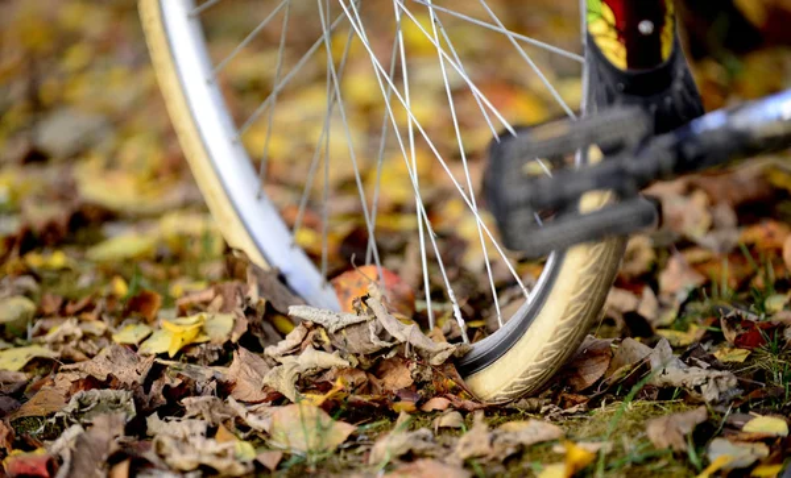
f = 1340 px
Which one is more distant from the lens: the fallen leaf at (688, 374) or the surface at (324, 296)? Answer: The surface at (324, 296)
What's the as-the-crow-flies distance from the dry brown leaf at (409, 332) to the pedal platform at (568, 183)? Answer: 17.0 cm
Distance of the yellow leaf at (307, 429) from camera < 200 cm? Answer: Yes
What's the z-distance of the pedal platform from the camera? Answer: 70.9 cm
Length of the straight line joining the yellow leaf at (307, 429) and the surface at (613, 378)? Answer: 19.7 cm
